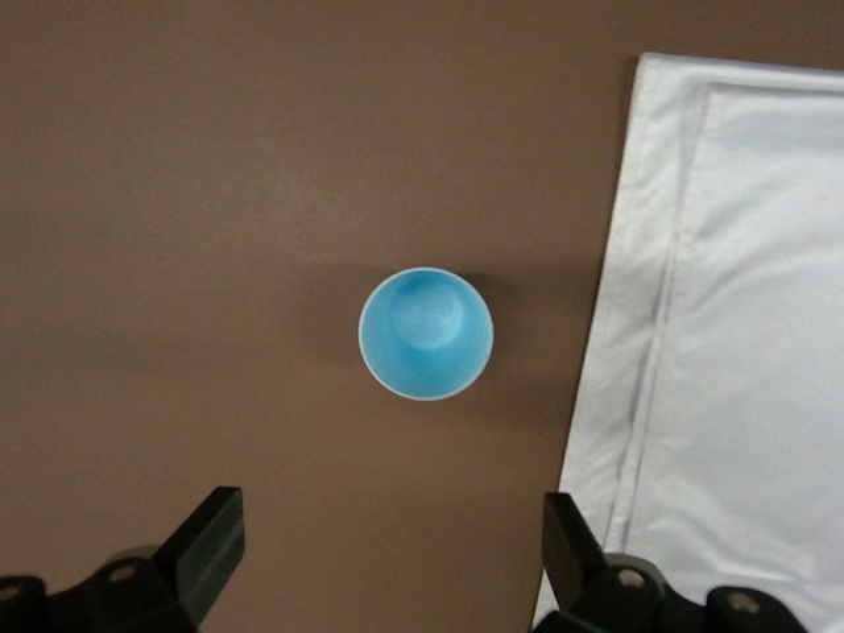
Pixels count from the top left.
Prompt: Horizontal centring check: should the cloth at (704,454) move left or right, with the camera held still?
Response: Left.

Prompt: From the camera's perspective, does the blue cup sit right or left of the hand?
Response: Right.

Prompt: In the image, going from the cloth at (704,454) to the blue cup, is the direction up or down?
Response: Up.

